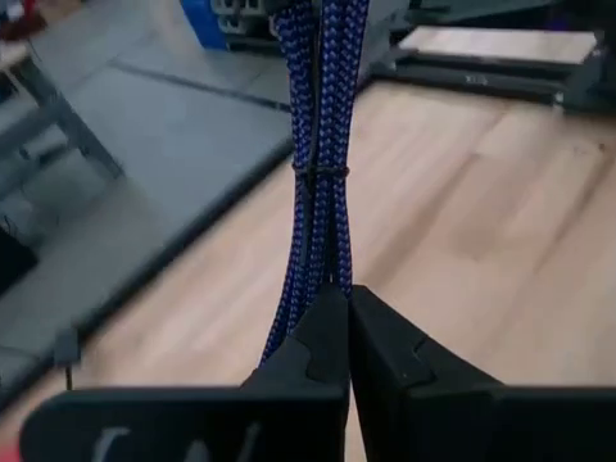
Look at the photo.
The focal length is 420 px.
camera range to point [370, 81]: 29.0 in.
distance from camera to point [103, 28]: 206.9 in.
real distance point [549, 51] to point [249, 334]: 23.2 in.
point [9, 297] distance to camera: 85.8 in.
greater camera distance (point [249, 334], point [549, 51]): Point [549, 51].
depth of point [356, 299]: 3.7 in.
